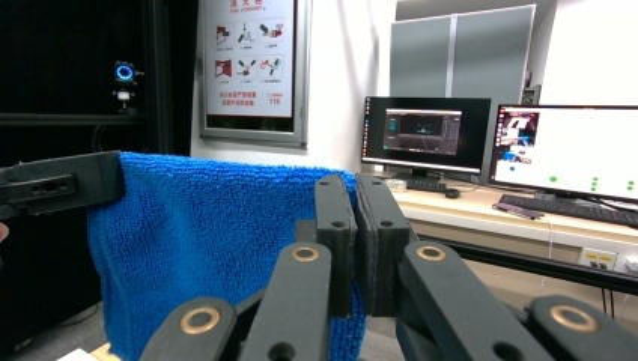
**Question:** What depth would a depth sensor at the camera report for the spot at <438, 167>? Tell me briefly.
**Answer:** From the lens, the spot at <438, 167> is about 1.63 meters away.

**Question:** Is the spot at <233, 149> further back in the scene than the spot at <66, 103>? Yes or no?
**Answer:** Yes

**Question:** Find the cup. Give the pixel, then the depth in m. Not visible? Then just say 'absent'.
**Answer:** absent

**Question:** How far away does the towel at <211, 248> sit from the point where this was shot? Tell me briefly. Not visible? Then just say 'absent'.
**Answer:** In this image, the depth of the towel at <211, 248> is roughly 0.16 meters.

